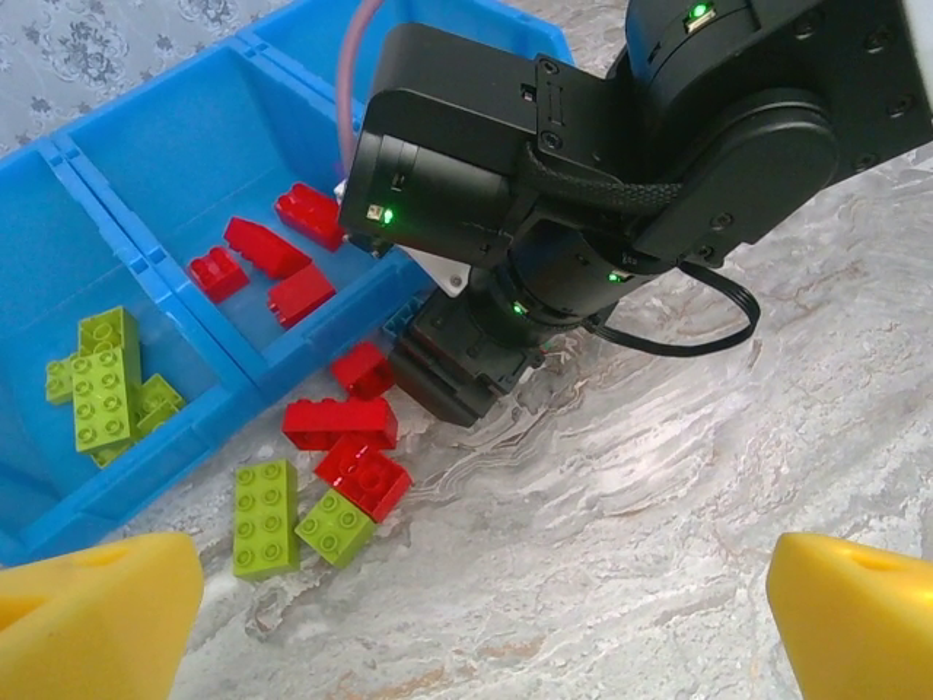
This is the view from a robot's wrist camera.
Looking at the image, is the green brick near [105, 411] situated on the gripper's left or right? Left.
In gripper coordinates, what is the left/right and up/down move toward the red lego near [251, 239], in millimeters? 172 mm to the left, 38 mm down.
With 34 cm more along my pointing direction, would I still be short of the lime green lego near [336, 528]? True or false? False.
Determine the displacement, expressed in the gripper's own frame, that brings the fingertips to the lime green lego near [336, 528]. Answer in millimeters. 81 mm to the left, 157 mm down, 177 mm forward.
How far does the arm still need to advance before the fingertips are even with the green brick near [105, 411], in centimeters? About 23.1 cm.
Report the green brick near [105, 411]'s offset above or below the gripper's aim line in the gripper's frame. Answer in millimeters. 115 mm down.
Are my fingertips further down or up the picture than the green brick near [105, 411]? Down.
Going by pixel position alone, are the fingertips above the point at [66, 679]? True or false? True.
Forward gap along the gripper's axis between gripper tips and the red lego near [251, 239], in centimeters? About 35.2 cm.
